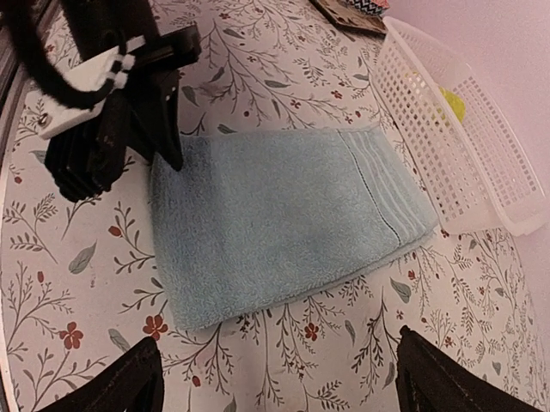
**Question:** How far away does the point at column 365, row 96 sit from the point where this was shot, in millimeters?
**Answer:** 404 millimeters

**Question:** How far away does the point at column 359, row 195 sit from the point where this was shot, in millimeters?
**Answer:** 301 millimeters

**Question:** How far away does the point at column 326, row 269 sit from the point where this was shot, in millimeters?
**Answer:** 238 millimeters

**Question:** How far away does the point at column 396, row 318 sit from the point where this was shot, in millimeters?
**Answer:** 258 millimeters

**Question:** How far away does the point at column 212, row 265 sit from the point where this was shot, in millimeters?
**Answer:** 209 millimeters

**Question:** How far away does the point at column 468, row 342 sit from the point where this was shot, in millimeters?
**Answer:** 281 millimeters

